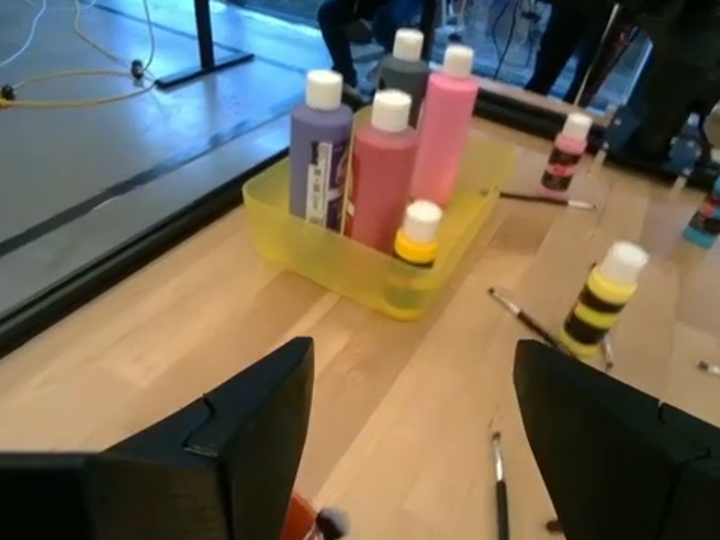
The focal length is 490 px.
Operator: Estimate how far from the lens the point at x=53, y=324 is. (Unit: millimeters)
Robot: 371 mm
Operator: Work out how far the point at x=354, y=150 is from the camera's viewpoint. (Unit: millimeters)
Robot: 373 mm
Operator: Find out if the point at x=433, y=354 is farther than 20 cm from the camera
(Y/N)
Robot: Y
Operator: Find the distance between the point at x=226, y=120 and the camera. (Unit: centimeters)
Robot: 250.8 cm
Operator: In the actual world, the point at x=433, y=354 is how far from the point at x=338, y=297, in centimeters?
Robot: 9.6 cm
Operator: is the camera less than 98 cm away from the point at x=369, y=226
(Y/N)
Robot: Y
